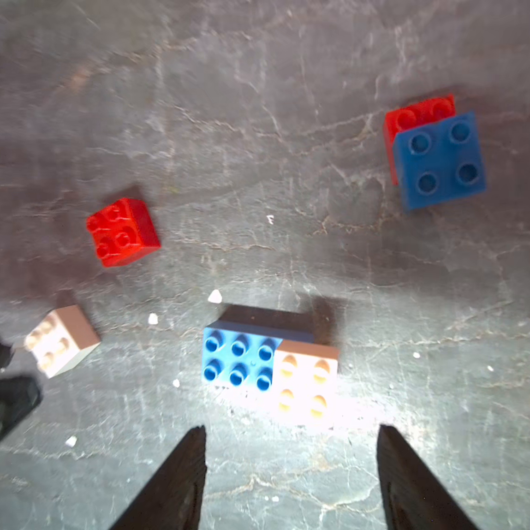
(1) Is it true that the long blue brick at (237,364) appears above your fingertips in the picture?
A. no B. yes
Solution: B.
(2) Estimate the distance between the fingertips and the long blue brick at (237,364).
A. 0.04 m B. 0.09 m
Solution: B.
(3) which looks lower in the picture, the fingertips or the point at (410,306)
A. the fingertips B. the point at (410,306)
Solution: A.
